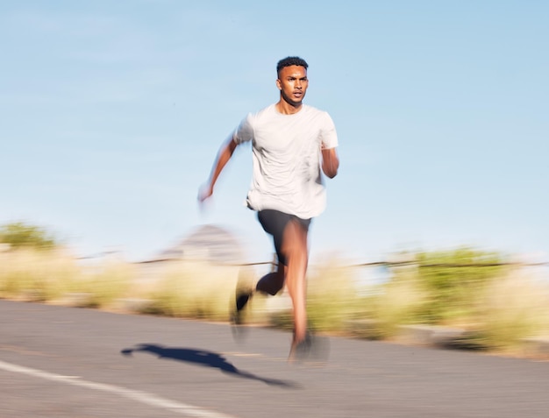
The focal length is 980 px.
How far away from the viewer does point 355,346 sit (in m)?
10.2

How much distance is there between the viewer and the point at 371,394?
21.5ft

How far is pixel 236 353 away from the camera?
9.05 meters

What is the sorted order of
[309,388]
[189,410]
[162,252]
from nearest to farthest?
[189,410]
[309,388]
[162,252]

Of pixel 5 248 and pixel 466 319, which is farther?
pixel 5 248

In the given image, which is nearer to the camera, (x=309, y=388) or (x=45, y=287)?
(x=309, y=388)

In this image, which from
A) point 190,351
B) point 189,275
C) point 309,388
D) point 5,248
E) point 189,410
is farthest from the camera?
point 5,248

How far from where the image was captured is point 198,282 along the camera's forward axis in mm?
13797

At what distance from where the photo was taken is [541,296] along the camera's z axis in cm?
1079

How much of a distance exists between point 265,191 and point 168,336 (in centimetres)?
455

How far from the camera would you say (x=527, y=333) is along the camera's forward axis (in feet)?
33.6

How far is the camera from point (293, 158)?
6398 millimetres

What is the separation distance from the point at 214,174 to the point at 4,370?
204 centimetres

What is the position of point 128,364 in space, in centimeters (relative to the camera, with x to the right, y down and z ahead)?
(-115, 123, 771)

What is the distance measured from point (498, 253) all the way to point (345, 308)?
292 cm

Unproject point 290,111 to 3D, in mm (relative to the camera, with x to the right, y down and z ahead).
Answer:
(107, -643, 6457)

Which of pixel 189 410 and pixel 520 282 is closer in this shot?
pixel 189 410

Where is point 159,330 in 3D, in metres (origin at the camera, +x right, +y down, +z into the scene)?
(-1.33, 1.40, 11.24)

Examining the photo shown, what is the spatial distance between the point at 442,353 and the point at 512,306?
1.16 meters

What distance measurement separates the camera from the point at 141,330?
36.3ft

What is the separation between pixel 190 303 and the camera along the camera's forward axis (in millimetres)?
13727

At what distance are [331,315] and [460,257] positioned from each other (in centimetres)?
303

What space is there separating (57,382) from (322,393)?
5.71 feet
